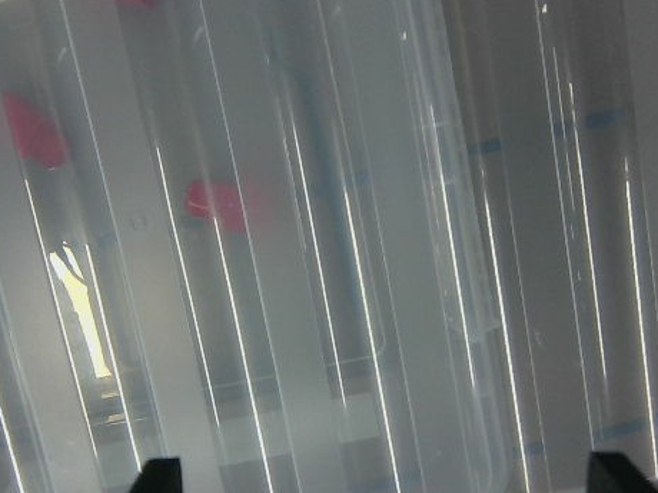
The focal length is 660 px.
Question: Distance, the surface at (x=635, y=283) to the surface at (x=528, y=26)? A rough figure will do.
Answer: 0.14 m

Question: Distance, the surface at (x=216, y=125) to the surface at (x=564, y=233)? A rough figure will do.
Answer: 0.18 m

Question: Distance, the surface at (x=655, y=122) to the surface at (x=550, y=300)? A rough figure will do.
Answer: 0.10 m

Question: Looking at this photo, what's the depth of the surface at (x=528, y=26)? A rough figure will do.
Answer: 0.31 m

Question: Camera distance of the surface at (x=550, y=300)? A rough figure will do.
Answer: 0.33 m

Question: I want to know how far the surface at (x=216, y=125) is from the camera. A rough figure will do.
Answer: 0.32 m

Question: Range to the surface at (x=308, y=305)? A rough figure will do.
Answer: 0.34 m

